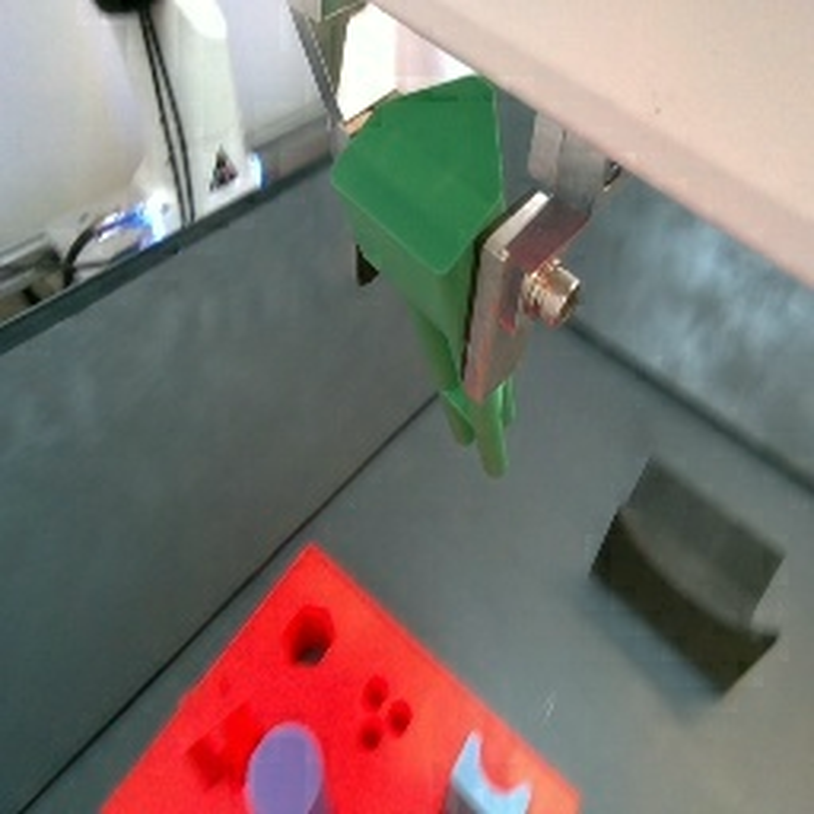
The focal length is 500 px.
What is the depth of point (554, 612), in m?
0.425
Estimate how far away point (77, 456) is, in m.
0.361
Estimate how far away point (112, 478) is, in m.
0.373
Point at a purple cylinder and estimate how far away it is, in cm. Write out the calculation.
Position in the image: (287, 774)
Opposite edges: (249, 769), (322, 769)
Span in the image = 322 - 249 = 73 px
Actual span ≈ 3.2 cm
Depth = focal length · actual span / span in the image = 500 · 3.2 / 73 = 21.9 cm
